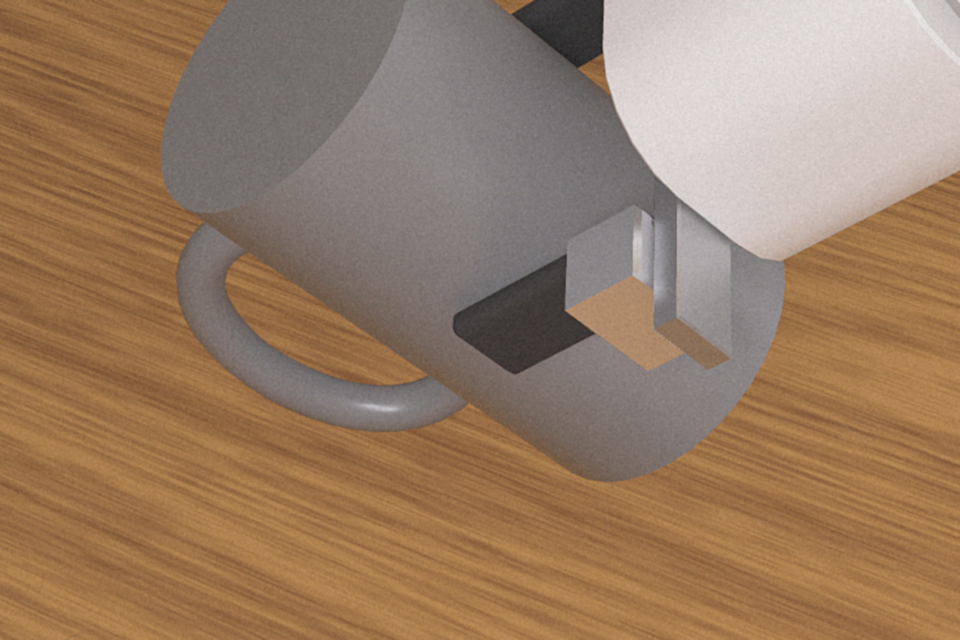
- the mug at (428, 219) range from camera: 18.8in
- estimated 3D distance, the mug at (428, 219) to the surface at (519, 43): 1.5in
- the surface at (90, 316) depth estimate: 41.0in
- camera-to-surface at (451, 495) distance: 37.7in
- nearer the camera, the surface at (285, 533) or the surface at (221, 225): The surface at (221, 225)
- the surface at (519, 43) distance from viewpoint: 19.3in
